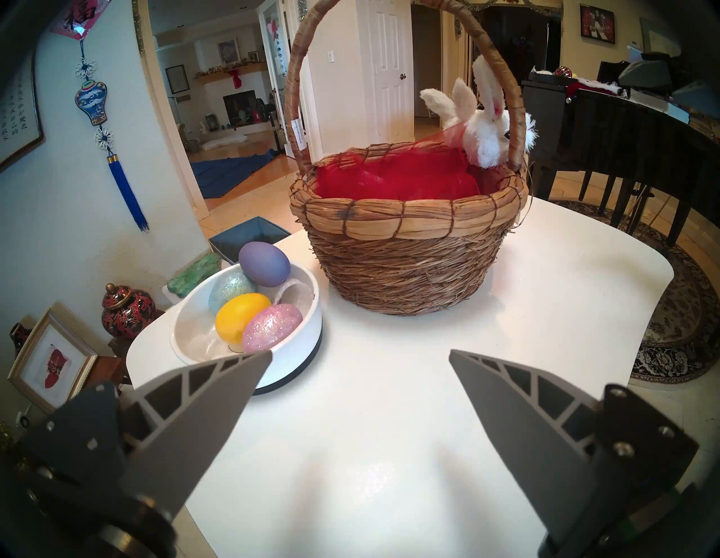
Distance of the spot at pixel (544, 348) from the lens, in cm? Its depth is about 23.5 centimeters.
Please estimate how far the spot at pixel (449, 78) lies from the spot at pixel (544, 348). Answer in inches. Roughly 203.7 inches in a straight line.
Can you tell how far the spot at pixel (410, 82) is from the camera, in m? Its depth is about 3.225 meters.
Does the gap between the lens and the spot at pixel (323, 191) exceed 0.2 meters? Yes.
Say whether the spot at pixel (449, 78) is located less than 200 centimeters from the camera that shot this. No.
